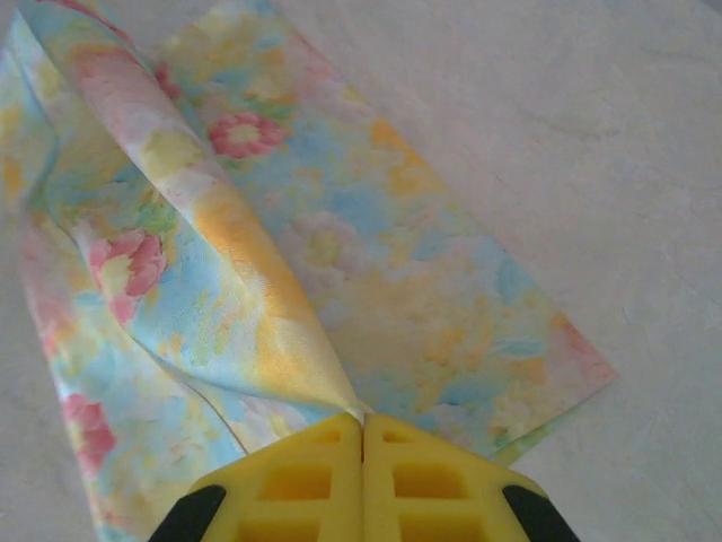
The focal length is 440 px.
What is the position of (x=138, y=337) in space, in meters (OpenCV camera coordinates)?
(-0.125, 0.037, 0.253)

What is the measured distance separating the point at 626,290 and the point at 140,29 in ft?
1.303

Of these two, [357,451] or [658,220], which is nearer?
[357,451]

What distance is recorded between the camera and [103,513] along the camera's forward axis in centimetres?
23.0

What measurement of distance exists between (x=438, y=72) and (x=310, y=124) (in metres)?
0.095

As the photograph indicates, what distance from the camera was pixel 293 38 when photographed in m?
0.330

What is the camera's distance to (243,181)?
0.961ft

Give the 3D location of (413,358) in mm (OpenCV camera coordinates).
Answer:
(31, 47, 242)

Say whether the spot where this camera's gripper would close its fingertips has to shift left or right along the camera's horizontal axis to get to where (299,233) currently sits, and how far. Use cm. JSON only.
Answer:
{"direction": "left", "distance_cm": 3.6}

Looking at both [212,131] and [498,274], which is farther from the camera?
[212,131]

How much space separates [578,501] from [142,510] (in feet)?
0.718

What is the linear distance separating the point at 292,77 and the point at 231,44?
59 mm

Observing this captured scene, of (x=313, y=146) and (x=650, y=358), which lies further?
(x=313, y=146)

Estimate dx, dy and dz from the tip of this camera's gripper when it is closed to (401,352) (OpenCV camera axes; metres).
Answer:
(0.023, 0.009, 0.151)

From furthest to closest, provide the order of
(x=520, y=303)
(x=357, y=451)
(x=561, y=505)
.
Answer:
(x=520, y=303)
(x=561, y=505)
(x=357, y=451)

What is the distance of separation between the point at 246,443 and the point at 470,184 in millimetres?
197

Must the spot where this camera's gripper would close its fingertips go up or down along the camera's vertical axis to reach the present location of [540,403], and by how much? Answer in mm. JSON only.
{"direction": "down", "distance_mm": 32}

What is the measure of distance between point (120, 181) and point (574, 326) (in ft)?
0.961

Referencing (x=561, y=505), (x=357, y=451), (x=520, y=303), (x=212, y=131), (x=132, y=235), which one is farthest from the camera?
(x=212, y=131)

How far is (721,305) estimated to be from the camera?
0.763ft

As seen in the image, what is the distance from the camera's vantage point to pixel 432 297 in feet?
0.829

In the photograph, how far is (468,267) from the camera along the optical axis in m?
0.256

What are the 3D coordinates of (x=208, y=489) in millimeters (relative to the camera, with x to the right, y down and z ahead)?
(-21, 31, 64)

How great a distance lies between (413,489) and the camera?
72mm

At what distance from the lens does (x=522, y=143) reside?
278 mm

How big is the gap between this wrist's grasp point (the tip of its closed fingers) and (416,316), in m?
0.161

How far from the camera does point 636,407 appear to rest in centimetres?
22.1
